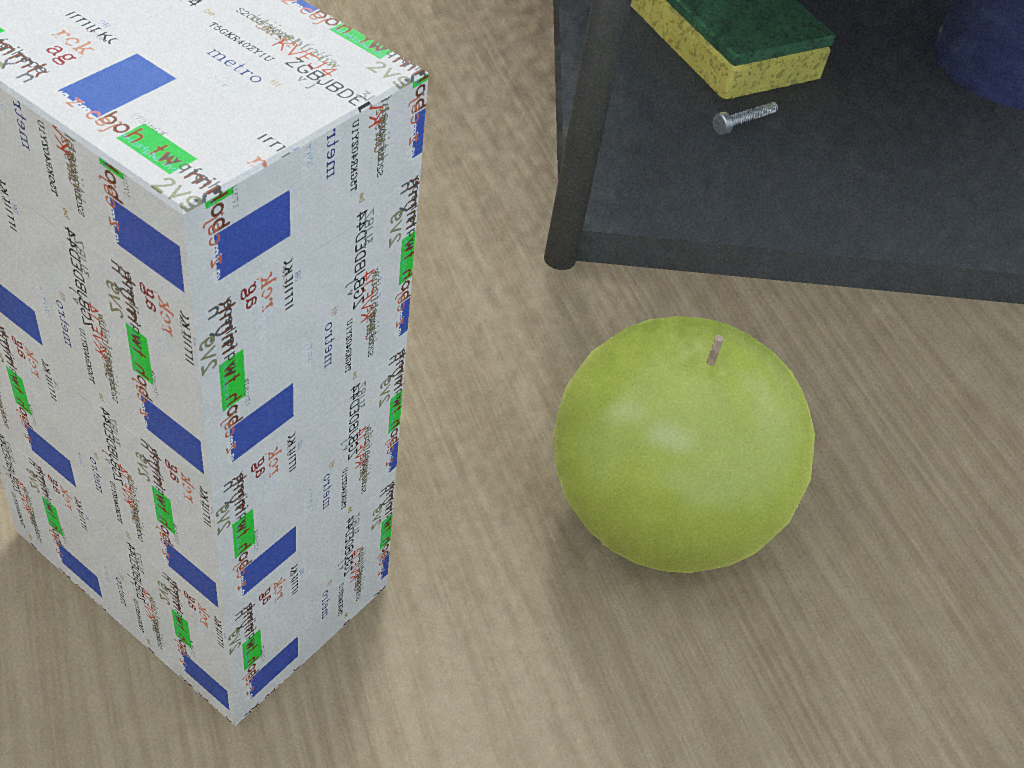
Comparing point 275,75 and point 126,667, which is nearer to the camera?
point 275,75

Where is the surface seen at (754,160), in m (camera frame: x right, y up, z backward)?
(0.104, 0.096, -0.519)

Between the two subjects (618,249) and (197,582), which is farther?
(618,249)

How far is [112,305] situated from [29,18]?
0.057 m

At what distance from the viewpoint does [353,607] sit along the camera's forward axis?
0.360m

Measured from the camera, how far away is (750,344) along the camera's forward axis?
1.193 feet

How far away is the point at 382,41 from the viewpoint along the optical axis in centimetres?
57.5

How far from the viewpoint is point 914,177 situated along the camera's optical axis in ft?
1.723

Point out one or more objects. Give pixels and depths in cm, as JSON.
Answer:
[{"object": "bolt", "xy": [729, 121], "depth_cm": 52.2}]

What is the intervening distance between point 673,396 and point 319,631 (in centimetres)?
12.2

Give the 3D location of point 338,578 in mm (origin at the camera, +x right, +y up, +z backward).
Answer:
(-48, -54, -339)

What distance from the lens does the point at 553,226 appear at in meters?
0.469

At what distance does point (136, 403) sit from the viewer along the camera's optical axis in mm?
258

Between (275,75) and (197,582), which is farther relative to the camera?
(197,582)

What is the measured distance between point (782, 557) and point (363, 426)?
0.549 feet

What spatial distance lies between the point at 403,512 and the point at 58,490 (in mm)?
112

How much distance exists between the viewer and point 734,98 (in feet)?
1.803

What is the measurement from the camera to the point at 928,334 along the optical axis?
0.482 meters
